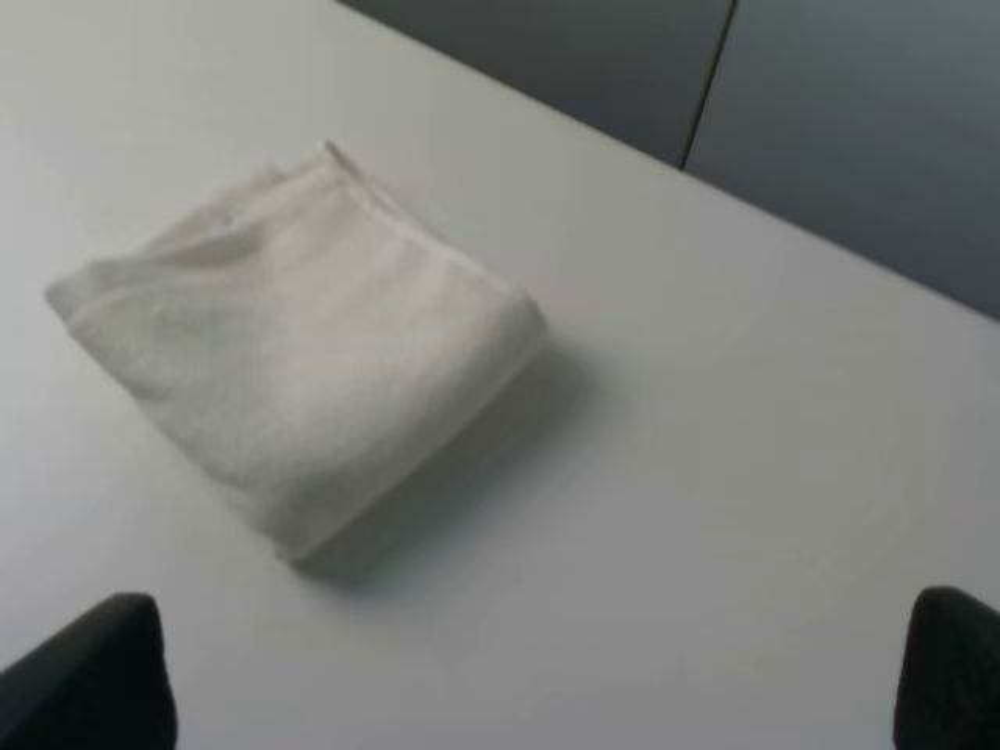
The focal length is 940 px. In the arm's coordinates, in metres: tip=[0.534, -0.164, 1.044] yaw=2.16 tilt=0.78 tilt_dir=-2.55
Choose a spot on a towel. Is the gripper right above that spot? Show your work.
Towel: pixel (296, 353)
Spot straight below the gripper: (516, 727)
Offset right in the picture ≈ -0.098 m
Offset up in the picture ≈ 0.161 m
Picture right, in the arm's axes = (cos(yaw), sin(yaw)) = (cos(2.16), sin(2.16)) = (-0.556, 0.831)
Picture up, in the arm's axes = (-sin(yaw), cos(yaw)) = (-0.831, -0.556)
Move = offset right × picture right + offset up × picture up = -0.098 × (-0.556, 0.831) + 0.161 × (-0.831, -0.556) = (-0.079, -0.171) m
Target = tip + move = (0.534, -0.164) + (-0.079, -0.171) = (0.455, -0.335) m
Distance to move = √((-0.079)² + (-0.171)²) = 0.188 m
Lined up (within 0.02 m)? 0.188 ≥ 0.02, so no
